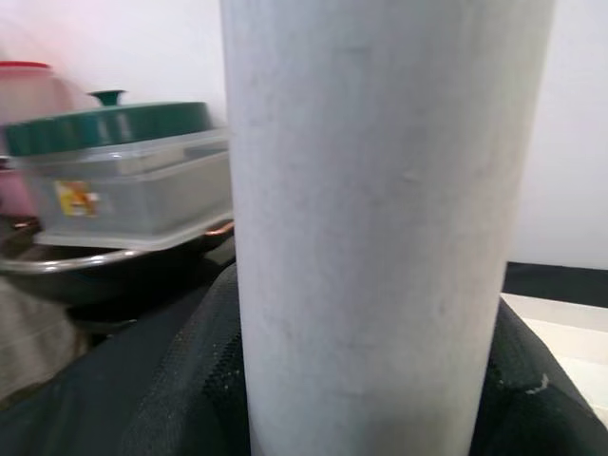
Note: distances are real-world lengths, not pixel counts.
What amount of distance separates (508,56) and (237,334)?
57mm

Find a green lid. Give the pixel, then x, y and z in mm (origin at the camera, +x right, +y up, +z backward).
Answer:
[112,127], at (-252, 137, -519)

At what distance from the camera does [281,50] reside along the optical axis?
51 mm

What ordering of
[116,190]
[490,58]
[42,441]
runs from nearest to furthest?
[490,58], [42,441], [116,190]

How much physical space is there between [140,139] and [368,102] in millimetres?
559

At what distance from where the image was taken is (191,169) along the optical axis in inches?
23.35

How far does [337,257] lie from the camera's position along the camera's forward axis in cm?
5.5

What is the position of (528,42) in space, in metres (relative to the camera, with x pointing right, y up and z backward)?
(0.030, 0.024, -0.049)

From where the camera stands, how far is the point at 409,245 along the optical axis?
5.5 cm

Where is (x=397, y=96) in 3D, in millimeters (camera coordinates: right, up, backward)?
(13, 17, -49)

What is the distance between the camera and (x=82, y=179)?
0.53 metres

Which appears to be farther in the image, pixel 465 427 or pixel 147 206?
pixel 147 206

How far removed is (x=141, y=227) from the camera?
53.8cm

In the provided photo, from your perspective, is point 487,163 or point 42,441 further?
point 42,441

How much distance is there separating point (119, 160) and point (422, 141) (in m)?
0.52

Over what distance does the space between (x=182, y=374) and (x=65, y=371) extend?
437mm

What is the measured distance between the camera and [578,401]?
0.200ft

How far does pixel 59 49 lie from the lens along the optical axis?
31.62 inches
